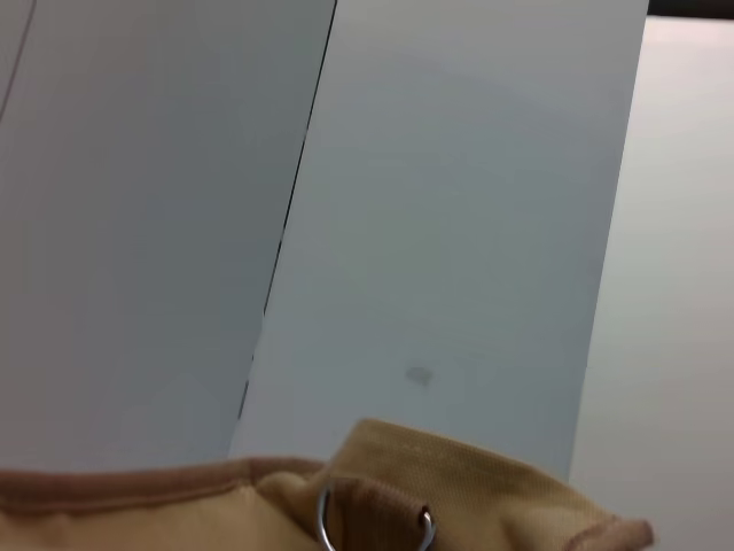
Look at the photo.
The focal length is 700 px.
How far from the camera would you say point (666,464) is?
209.6 cm
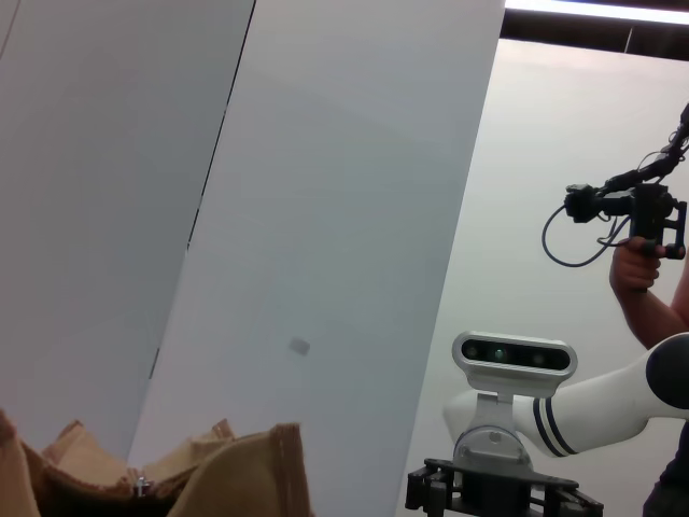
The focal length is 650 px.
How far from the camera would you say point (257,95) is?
102.1 cm
